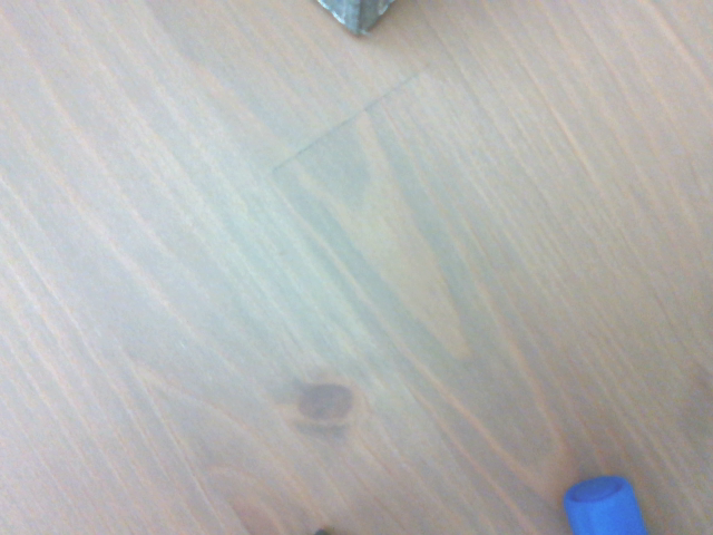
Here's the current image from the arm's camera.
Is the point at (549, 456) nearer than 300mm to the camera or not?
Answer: Yep
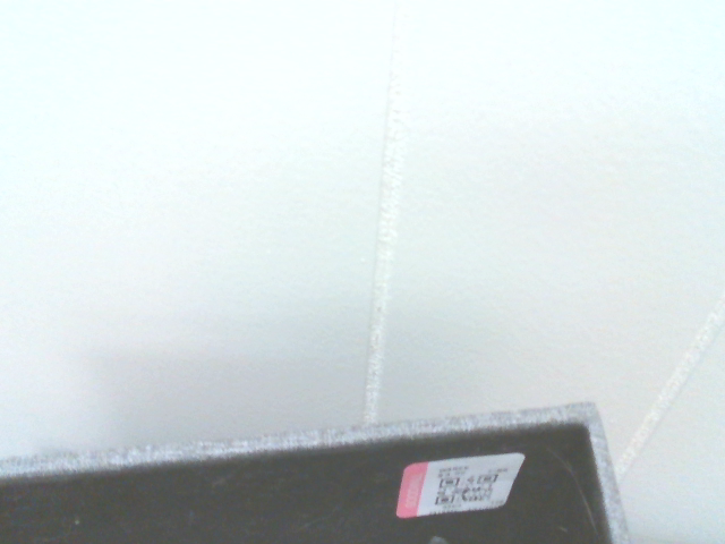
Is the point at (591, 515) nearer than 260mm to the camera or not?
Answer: Yep
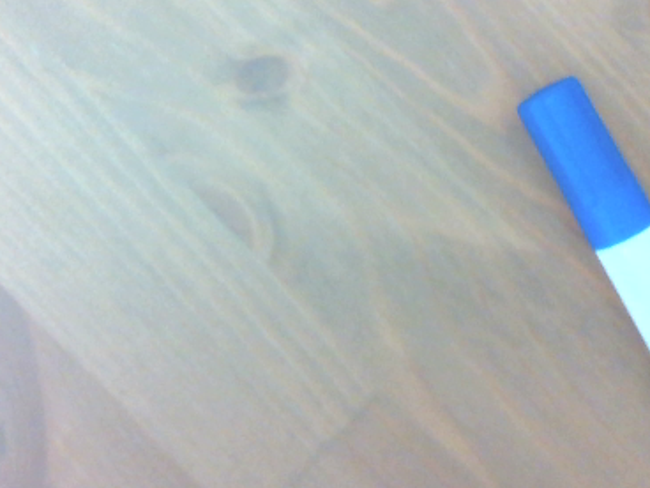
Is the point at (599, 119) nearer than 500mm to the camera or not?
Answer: Yep
